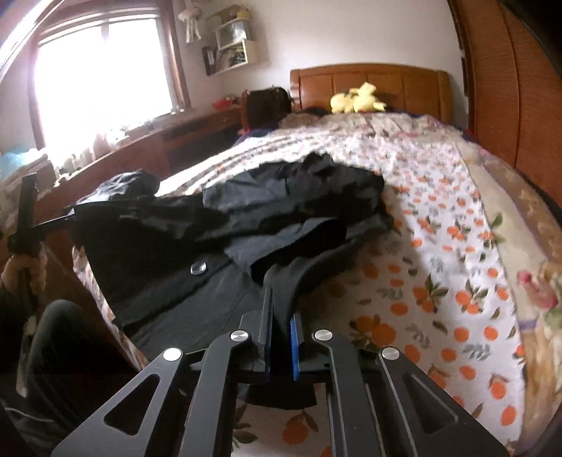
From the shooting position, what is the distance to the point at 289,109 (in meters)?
1.786

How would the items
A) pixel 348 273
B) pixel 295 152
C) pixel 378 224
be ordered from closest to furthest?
pixel 348 273 → pixel 378 224 → pixel 295 152

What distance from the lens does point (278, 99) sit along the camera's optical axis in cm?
158.7

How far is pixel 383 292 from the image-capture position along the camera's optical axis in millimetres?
230

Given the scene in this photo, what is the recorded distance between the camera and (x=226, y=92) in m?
2.041

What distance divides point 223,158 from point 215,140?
0.846m

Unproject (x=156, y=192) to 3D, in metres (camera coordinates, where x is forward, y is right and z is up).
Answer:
(0.673, -0.451, 0.169)

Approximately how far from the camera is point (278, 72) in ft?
5.566

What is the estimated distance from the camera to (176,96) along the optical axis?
162.2 cm

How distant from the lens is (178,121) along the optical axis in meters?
1.656

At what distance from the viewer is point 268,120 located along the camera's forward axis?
1.542 meters

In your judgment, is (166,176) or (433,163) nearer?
(433,163)

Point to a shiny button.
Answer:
(198, 269)

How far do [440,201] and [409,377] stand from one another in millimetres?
469

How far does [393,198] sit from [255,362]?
1.487 ft

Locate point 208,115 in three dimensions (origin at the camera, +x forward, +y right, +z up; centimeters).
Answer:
(154.5, -62.3, 105.7)

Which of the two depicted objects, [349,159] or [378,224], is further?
[349,159]

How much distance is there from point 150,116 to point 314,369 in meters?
2.239
